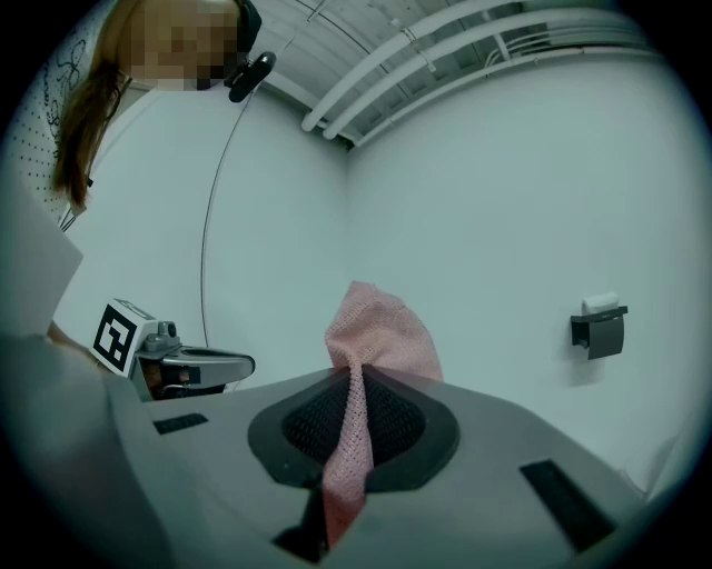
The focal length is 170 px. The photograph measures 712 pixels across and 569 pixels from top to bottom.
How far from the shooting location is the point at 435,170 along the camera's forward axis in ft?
2.42

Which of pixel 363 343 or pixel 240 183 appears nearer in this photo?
pixel 363 343

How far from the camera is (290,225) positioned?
831 millimetres

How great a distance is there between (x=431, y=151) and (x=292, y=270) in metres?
1.00

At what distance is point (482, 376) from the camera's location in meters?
0.50

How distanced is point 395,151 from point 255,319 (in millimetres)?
1268

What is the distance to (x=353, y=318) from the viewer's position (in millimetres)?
125

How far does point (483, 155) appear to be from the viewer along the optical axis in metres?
0.56

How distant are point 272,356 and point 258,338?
0.328 ft

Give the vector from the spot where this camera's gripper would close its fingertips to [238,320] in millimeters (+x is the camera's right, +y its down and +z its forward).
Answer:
(-463, 94, 475)

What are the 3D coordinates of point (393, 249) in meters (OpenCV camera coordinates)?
(0.194, -0.182, 0.873)

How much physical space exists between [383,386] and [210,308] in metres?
0.71

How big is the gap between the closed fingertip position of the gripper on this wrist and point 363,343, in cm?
1.8

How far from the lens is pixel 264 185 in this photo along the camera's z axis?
73.5 cm

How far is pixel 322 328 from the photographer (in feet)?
2.87

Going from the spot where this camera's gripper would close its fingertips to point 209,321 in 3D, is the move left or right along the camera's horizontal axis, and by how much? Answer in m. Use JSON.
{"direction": "left", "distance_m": 0.539}

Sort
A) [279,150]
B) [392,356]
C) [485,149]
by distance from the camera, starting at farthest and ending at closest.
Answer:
[279,150]
[485,149]
[392,356]

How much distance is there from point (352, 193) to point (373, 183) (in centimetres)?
20.4

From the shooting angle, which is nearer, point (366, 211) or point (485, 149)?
point (485, 149)

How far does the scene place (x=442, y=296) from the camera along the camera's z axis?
0.67m

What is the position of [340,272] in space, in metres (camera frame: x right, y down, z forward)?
(-0.099, -0.068, 1.042)

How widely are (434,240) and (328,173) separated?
911 mm

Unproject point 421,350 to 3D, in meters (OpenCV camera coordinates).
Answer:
(0.046, 0.048, 0.111)

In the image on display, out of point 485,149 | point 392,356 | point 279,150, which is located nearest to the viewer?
point 392,356

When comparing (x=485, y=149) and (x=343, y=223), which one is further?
(x=343, y=223)

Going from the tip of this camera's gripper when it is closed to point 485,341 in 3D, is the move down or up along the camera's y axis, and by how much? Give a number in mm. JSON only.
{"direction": "down", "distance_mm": 166}

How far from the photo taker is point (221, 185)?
575mm
